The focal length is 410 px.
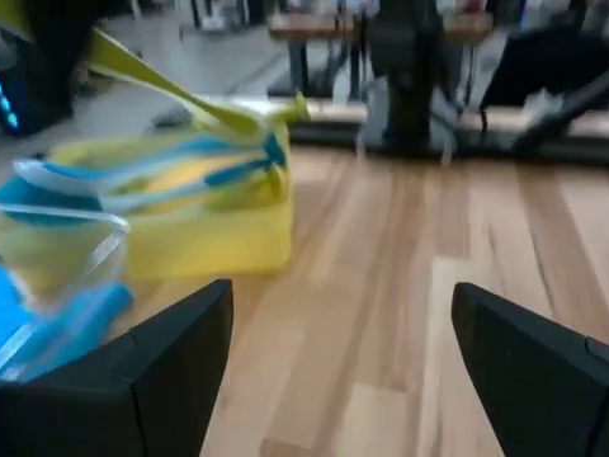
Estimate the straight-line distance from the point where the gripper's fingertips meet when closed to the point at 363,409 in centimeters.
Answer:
17.6

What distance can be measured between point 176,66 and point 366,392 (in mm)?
4722

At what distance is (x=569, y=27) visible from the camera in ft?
5.42

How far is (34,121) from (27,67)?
11.849ft

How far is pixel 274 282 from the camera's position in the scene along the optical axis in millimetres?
357

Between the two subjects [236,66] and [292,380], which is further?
[236,66]

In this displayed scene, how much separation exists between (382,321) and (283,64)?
4288 mm

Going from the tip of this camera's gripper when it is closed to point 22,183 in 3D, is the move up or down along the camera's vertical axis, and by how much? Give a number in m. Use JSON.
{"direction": "up", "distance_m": 0.055}

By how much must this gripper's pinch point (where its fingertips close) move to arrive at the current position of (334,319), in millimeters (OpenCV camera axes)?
(11, 51, 209)

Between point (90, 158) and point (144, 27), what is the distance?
611.3 centimetres

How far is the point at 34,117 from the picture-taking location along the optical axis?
3166mm

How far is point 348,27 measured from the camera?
1.49m

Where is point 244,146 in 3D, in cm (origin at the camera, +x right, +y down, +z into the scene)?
(-6.1, -8.3, 42.1)

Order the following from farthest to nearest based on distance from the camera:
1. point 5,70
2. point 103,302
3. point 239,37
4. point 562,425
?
point 239,37
point 5,70
point 103,302
point 562,425

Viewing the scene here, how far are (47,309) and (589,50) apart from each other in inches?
80.61

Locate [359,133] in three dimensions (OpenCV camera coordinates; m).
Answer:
(0.074, -0.126, 0.547)

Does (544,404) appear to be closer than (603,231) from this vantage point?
Yes

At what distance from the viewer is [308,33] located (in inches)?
58.73

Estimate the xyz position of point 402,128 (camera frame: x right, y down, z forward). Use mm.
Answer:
(128, -130, 533)

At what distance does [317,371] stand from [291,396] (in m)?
0.03

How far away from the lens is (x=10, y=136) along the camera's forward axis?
10.315 feet

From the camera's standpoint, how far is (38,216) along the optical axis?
30.3 cm

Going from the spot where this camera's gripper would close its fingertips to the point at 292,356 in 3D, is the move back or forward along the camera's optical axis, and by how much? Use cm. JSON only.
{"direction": "forward", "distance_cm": 18.4}

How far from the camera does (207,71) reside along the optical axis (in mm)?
4135

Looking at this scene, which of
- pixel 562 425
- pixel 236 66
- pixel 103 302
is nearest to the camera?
pixel 562 425

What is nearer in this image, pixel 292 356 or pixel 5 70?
pixel 292 356

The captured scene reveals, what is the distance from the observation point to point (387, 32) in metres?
0.46
